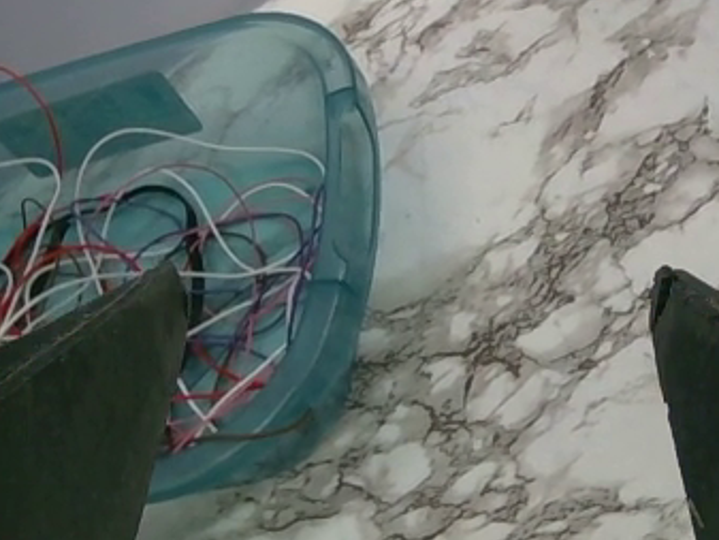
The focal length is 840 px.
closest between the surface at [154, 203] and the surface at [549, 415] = the surface at [549, 415]
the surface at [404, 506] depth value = 14.4 inches
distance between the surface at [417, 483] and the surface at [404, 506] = 0.4 inches
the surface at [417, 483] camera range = 14.5 inches
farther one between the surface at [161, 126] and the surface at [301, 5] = the surface at [301, 5]
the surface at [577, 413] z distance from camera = 13.9 inches
